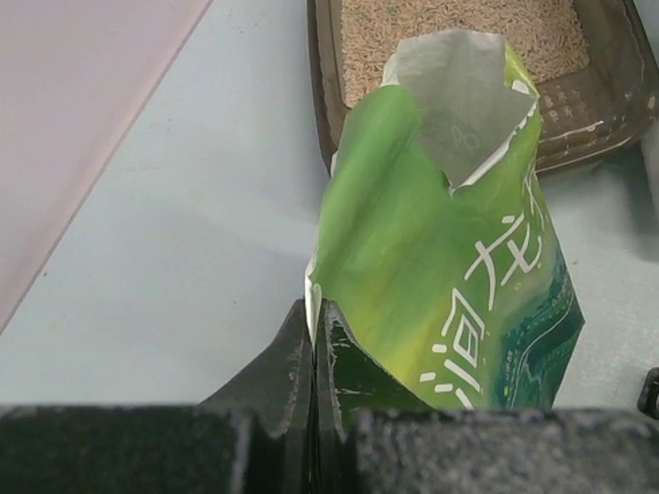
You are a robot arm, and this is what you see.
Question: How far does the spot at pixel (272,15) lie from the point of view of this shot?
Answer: 61.5 cm.

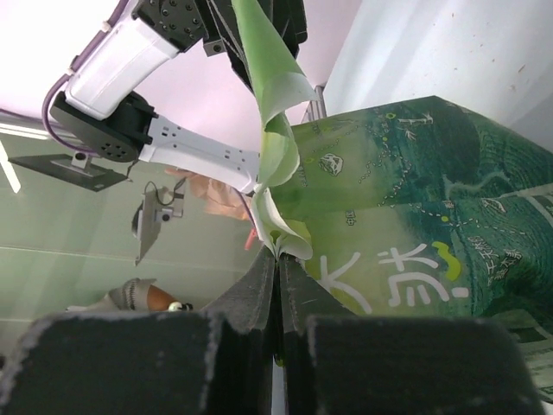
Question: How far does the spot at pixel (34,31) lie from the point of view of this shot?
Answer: 70.2 cm.

